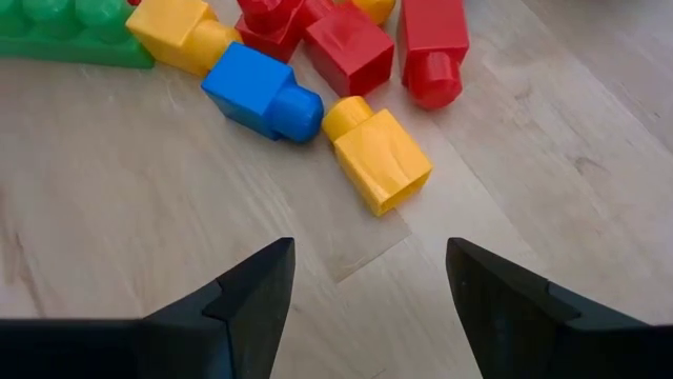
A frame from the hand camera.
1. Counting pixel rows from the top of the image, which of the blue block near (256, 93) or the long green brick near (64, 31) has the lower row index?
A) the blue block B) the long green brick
B)
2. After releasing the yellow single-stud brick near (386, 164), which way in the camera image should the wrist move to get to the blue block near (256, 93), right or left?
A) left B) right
A)
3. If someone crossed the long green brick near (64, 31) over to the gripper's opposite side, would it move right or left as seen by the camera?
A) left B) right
B)
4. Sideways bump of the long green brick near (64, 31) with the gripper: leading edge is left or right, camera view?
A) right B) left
B)
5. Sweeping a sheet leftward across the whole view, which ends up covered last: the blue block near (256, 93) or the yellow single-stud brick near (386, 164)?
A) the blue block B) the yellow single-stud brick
A)
